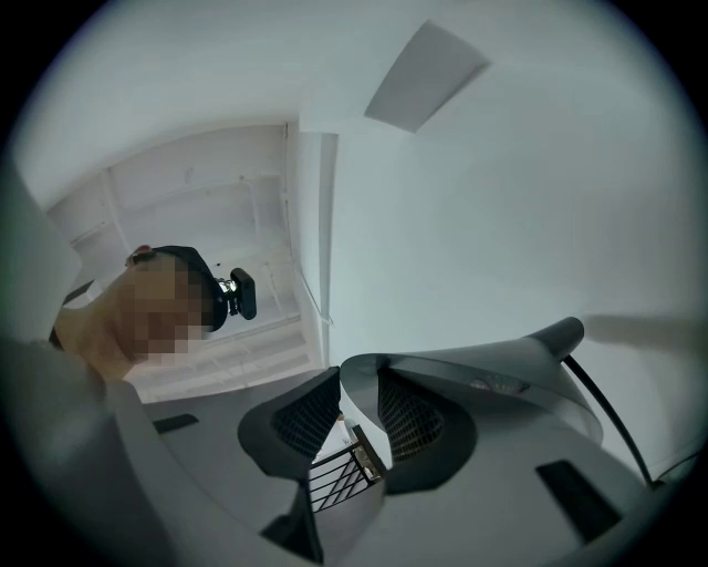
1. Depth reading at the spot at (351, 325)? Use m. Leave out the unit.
0.924
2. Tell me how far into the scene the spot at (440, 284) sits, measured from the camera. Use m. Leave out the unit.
0.355
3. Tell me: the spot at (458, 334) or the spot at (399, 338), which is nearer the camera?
spot at (458, 334)
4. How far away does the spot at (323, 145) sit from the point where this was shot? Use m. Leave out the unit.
0.576
